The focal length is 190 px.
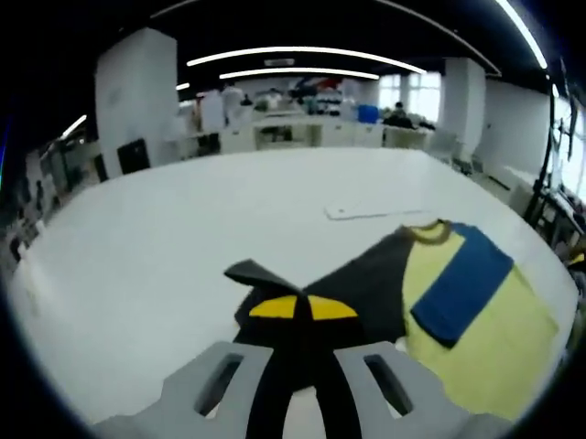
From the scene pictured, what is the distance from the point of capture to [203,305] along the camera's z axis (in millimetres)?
220

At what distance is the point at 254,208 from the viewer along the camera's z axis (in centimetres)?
42.7

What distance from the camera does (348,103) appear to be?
2.450 meters

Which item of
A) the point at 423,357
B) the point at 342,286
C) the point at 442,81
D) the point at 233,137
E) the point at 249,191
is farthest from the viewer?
the point at 442,81

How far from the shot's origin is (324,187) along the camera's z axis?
51.3 cm

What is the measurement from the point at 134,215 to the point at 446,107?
5304mm

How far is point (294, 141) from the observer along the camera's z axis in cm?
443.3

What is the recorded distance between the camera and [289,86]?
5.077 metres

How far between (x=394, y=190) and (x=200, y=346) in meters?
0.551

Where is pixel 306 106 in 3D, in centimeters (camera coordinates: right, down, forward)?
(17.4, -321.6, 516.9)

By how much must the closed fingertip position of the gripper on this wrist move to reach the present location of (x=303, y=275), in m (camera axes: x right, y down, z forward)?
(0.007, 0.037, 0.144)

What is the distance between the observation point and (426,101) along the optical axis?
3766 millimetres

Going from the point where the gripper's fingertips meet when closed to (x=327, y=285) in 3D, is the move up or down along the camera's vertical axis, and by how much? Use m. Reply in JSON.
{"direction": "down", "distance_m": 0.045}

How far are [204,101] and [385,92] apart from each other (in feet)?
18.240

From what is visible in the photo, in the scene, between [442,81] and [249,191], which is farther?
[442,81]

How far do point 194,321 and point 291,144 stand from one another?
14.450ft

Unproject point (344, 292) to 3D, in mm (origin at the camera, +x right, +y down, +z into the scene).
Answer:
(57, 101, 234)

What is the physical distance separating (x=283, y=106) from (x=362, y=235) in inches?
236.01

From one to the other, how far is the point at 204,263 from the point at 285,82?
20.726 ft

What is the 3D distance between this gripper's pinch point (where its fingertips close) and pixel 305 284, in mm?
138

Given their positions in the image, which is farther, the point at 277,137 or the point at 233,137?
the point at 277,137

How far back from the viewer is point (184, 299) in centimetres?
22.3

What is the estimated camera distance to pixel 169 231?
35.8 centimetres

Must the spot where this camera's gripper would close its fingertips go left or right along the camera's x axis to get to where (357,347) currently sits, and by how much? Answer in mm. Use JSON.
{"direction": "right", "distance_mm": 23}

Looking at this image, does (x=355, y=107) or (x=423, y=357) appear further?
(x=355, y=107)

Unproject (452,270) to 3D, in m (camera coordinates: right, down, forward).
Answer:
(0.252, 0.092, 0.240)

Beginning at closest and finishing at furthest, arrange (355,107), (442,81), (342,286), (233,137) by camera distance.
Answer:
(342,286)
(233,137)
(355,107)
(442,81)
